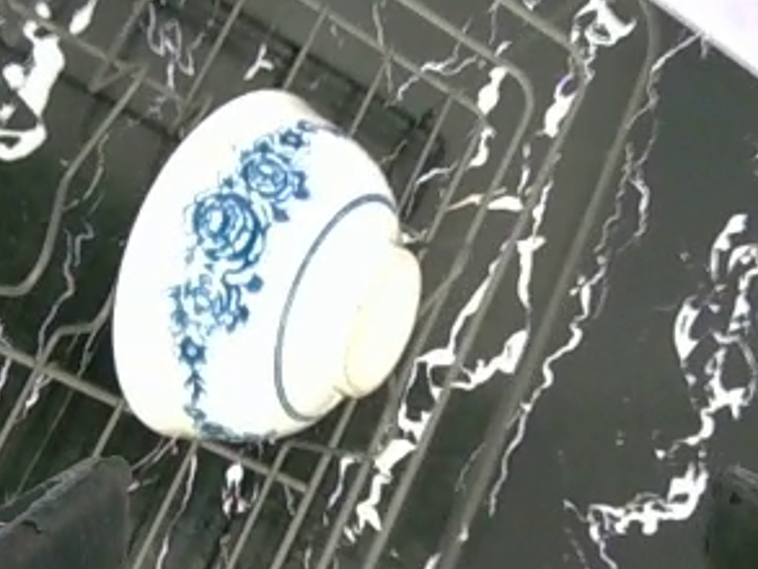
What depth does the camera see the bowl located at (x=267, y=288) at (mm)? 287 millimetres
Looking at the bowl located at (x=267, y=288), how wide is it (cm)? 9.1 centimetres
